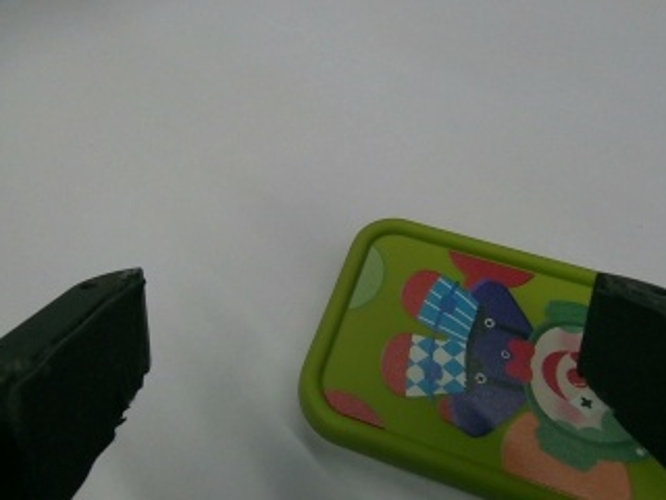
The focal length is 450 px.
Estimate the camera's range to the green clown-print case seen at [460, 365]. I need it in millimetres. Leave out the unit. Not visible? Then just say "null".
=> 125
